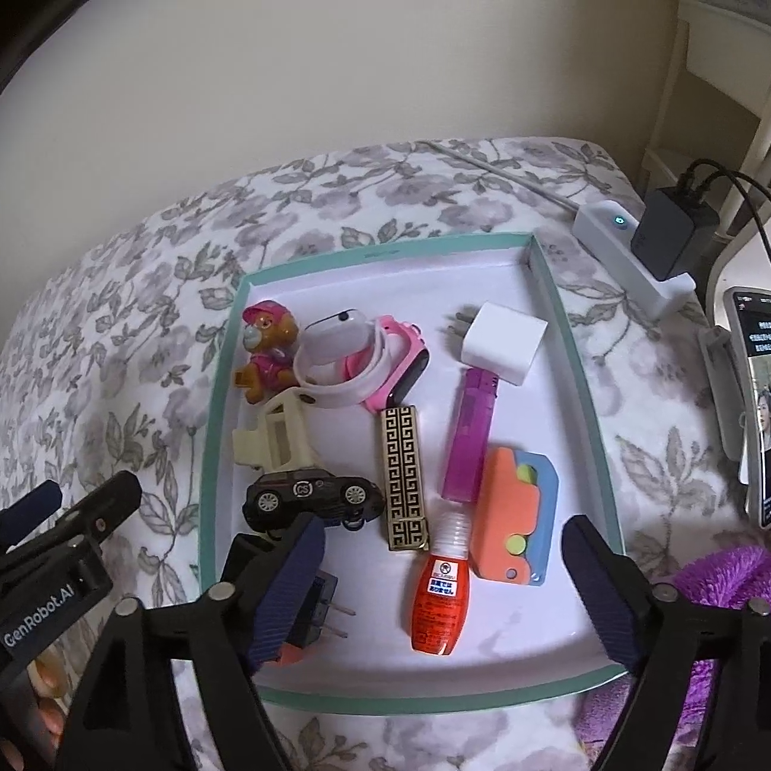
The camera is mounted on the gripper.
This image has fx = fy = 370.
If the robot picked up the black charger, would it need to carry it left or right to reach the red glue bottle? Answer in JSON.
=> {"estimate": "left"}
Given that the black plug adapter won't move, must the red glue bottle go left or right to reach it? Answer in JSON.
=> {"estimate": "left"}
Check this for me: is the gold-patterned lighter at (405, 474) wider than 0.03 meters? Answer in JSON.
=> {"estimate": false}
